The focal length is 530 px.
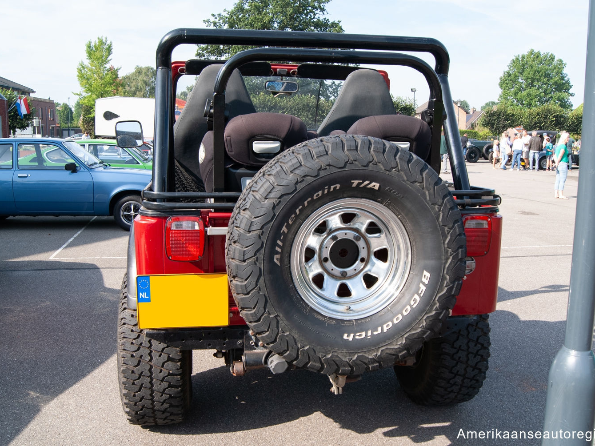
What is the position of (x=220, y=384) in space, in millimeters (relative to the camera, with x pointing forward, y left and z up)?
(3508, 510, -1075)

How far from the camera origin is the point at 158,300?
7.95ft

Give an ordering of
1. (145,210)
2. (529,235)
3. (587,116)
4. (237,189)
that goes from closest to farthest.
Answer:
(587,116) → (145,210) → (237,189) → (529,235)

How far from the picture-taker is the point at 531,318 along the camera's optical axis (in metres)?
4.96

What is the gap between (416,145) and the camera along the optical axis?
3.09 metres

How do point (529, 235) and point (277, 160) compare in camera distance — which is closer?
point (277, 160)

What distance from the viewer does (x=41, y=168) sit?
914 cm

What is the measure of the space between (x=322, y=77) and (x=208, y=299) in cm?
253

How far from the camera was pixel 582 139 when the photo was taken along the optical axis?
202 centimetres

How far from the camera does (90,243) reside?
826 centimetres

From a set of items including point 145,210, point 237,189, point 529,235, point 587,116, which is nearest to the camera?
point 587,116

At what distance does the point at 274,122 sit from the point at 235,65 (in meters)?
0.34

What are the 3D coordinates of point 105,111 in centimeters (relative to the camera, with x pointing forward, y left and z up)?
(2017, 731, 425)

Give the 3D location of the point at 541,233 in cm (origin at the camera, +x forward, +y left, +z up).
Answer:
(955, -445, -19)

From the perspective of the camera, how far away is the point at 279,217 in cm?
215

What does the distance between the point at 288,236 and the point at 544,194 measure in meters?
15.9

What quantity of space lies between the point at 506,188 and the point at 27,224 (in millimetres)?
14360

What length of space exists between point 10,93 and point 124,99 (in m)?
27.8

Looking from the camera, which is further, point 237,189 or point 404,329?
point 237,189

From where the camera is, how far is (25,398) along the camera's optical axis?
3.30 metres

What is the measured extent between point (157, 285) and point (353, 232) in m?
0.92

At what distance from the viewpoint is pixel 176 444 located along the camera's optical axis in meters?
2.81

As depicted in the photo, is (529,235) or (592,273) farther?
(529,235)
